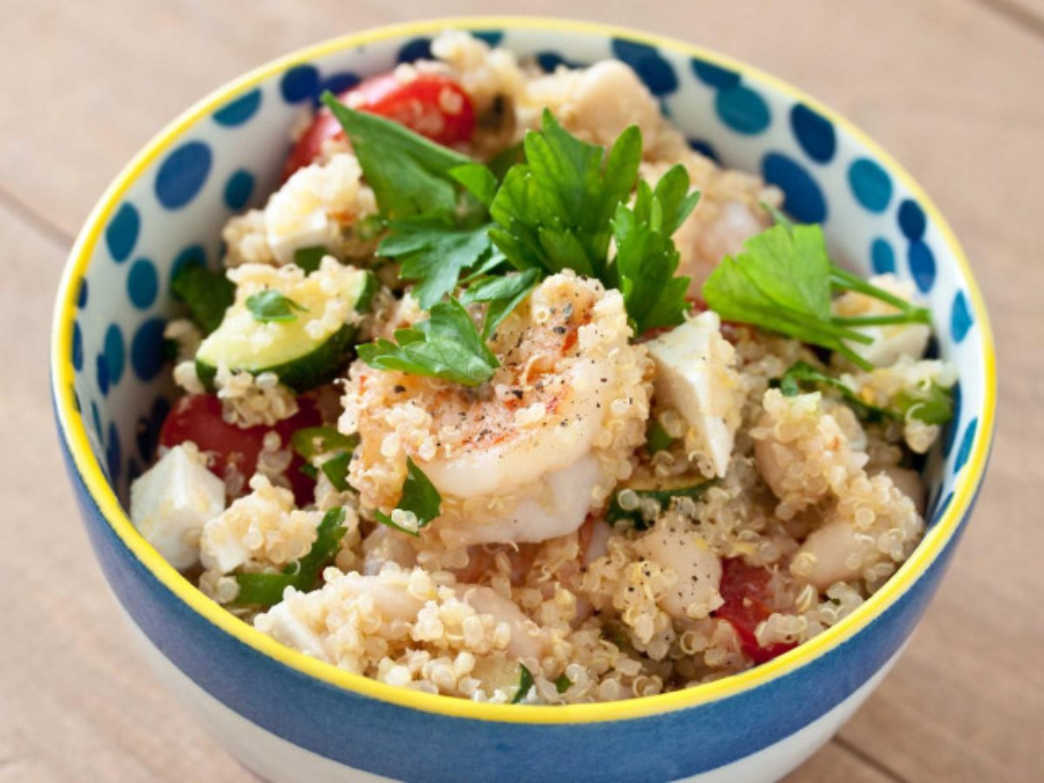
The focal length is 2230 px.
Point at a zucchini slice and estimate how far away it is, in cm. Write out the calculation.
Pixel: (294, 336)
Edge pixels: (196, 371), (376, 291)
Apparent span = sqrt((376 - 196)^2 + (371 - 291)^2) = 197 px
Physical span: about 3.1 cm
Depth = focal length * physical span / apparent span = 2230 * 3.1 / 197 = 35.1 cm
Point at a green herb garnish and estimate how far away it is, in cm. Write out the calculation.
Pixel: (796, 291)
Edge pixels: (718, 265), (928, 322)
Apparent span = sqrt((928 - 718)^2 + (322 - 265)^2) = 218 px
Physical span: about 3.5 cm
Depth = focal length * physical span / apparent span = 2230 * 3.5 / 218 = 35.8 cm
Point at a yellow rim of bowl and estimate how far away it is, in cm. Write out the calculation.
Pixel: (449, 702)
Edge pixels: (57, 336), (971, 493)
Apparent span = sqrt((971 - 57)^2 + (493 - 336)^2) = 927 px
Physical span: about 13.0 cm
Depth = focal length * physical span / apparent span = 2230 * 13.0 / 927 = 31.3 cm
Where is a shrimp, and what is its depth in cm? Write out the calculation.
Pixel: (513, 423)
Edge pixels: (359, 491), (650, 361)
Apparent span = sqrt((650 - 359)^2 + (491 - 361)^2) = 319 px
Physical span: about 4.6 cm
Depth = focal length * physical span / apparent span = 2230 * 4.6 / 319 = 32.2 cm
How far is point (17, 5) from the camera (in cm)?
49.1
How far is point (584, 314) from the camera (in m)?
0.323
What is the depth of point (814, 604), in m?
0.327
